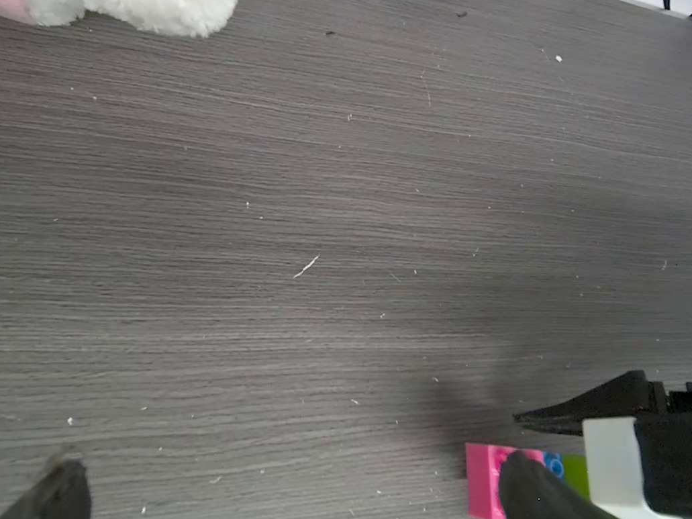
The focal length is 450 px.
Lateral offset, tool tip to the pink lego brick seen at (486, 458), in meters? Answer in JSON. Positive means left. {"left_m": -0.117}
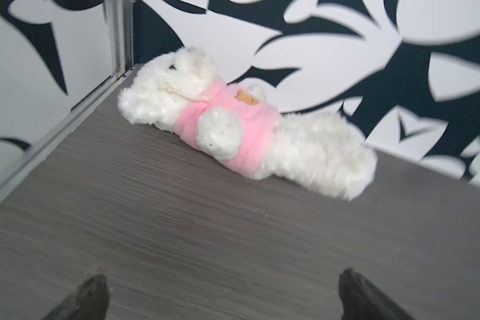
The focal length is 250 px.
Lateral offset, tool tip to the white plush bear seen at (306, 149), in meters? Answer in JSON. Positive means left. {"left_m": -0.092}
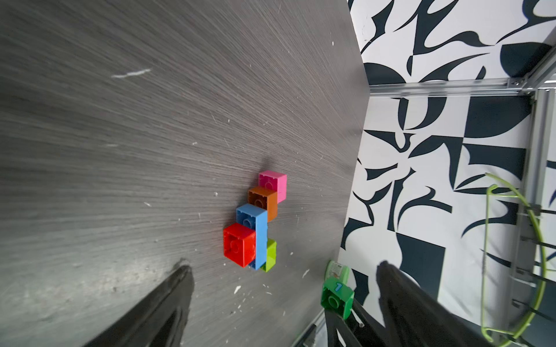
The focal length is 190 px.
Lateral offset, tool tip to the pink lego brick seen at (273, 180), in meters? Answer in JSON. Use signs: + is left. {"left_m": 0.012}
